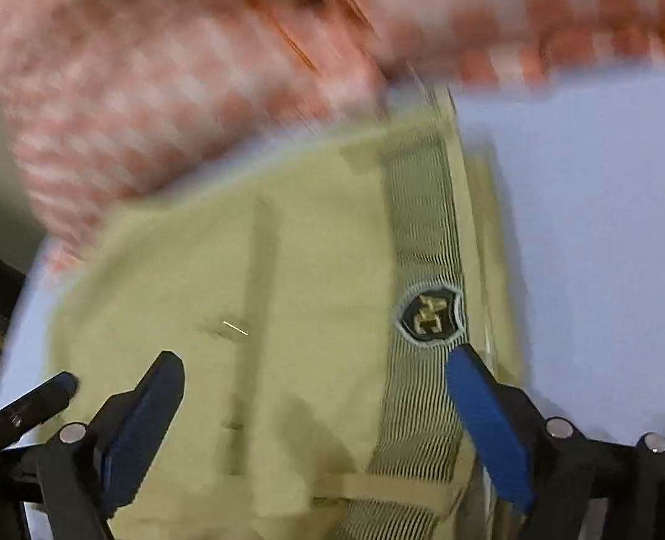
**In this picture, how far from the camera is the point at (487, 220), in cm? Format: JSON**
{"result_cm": 14.2}

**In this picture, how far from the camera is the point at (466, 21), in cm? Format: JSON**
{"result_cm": 16.0}

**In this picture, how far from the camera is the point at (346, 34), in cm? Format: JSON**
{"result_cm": 24.4}

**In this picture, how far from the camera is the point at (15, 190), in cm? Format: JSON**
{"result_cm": 66.3}

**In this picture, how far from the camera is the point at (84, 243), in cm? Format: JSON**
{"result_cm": 38.0}

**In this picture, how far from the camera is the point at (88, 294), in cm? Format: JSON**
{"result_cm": 26.2}

